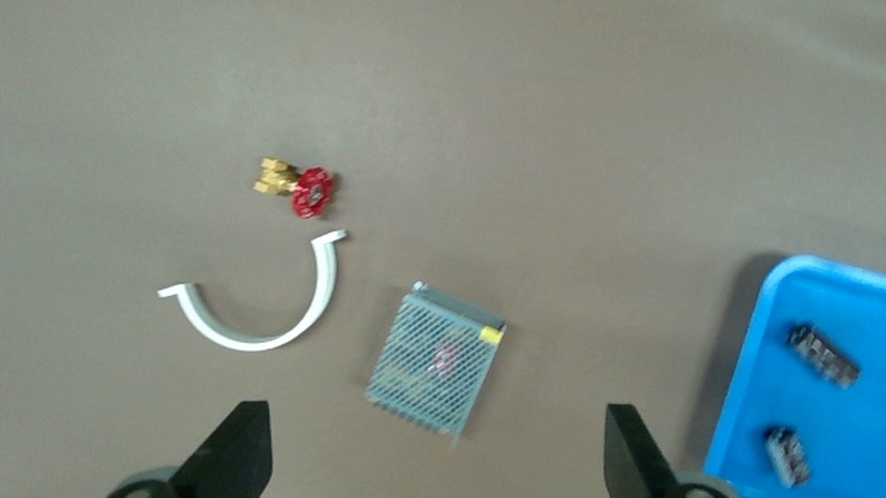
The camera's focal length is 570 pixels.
How far sideways, vertically and forward or back is the red valve located at (x=306, y=191) from the tool tip?
Options: 14.8 cm right, 5.7 cm down, 37.9 cm forward | 14.8 cm left, 5.7 cm down, 37.9 cm forward | 14.8 cm left, 5.7 cm up, 37.9 cm forward | 14.8 cm right, 5.7 cm up, 37.9 cm forward
14.8 cm left, 5.7 cm up, 37.9 cm forward
